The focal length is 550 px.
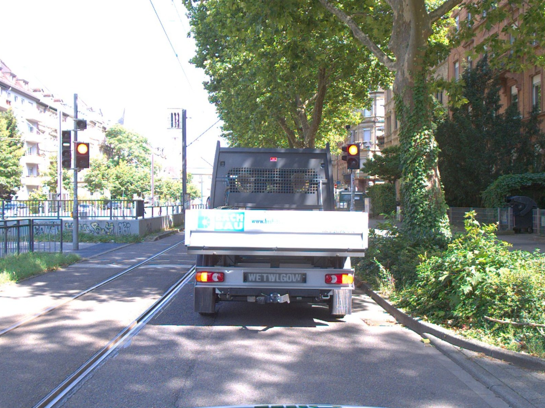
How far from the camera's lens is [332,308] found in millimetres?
7502

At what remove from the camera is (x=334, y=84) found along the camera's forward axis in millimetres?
30940

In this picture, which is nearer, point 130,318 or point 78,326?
point 78,326

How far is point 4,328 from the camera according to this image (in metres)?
6.59

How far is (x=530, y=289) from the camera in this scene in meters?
6.00

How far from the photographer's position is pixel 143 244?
19.2 meters

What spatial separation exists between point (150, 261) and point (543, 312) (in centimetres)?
1024

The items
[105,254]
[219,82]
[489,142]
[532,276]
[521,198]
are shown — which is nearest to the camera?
[532,276]

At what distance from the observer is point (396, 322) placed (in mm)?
7207

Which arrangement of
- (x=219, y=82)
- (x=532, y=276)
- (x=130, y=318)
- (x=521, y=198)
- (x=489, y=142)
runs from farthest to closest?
(x=219, y=82)
(x=489, y=142)
(x=521, y=198)
(x=130, y=318)
(x=532, y=276)

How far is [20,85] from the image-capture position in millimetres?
74752

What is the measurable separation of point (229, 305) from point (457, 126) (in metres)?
20.3

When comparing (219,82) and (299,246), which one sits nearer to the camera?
(299,246)

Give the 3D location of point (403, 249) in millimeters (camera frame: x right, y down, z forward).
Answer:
(2431, 802, 10244)

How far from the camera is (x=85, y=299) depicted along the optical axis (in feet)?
27.7

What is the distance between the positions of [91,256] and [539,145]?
20605mm

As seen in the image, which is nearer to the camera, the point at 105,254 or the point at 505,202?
the point at 105,254

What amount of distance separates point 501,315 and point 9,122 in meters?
59.8

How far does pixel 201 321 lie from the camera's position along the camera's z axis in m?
6.47

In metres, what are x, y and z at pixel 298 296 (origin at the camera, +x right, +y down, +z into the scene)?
(0.35, 1.19, 7.43)

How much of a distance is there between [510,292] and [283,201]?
372 cm

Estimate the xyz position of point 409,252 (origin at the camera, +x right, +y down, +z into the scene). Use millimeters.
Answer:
(2388, 797, 9597)

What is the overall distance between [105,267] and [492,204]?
1665cm
